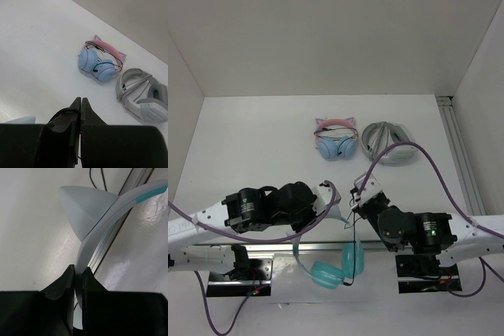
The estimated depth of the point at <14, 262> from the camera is 14 inches.
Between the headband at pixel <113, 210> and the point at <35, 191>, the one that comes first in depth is the headband at pixel <113, 210>.
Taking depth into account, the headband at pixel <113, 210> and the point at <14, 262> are 13 inches apart.
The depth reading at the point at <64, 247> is 13 inches.
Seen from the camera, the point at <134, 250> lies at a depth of 13 inches.
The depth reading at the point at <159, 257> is 13 inches.
